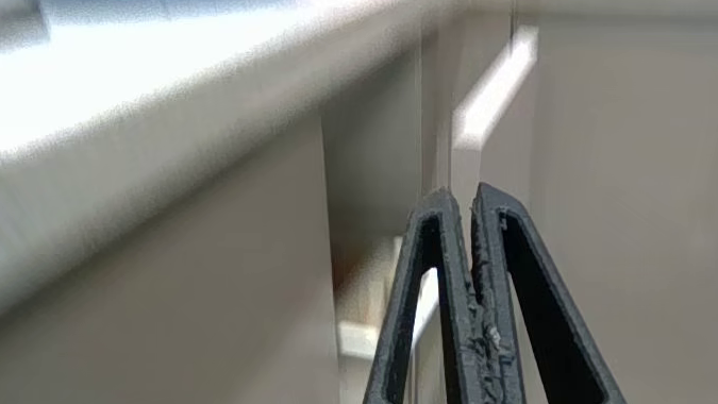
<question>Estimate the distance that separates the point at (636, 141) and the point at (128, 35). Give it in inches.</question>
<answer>Roughly 22.9 inches</answer>
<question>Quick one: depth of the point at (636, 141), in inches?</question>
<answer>Roughly 29.2 inches</answer>
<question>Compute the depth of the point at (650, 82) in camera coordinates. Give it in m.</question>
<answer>Roughly 0.713 metres</answer>
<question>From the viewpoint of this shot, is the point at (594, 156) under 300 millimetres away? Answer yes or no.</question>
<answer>No</answer>
